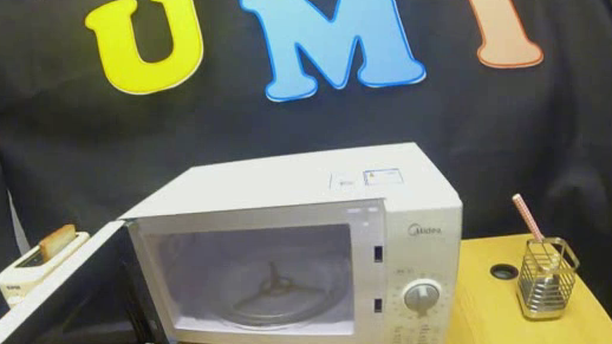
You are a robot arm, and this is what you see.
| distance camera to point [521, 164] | 766 mm |
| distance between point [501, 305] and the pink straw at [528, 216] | 153 mm |
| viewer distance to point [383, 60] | 777 mm |
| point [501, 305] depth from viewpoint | 504 mm |
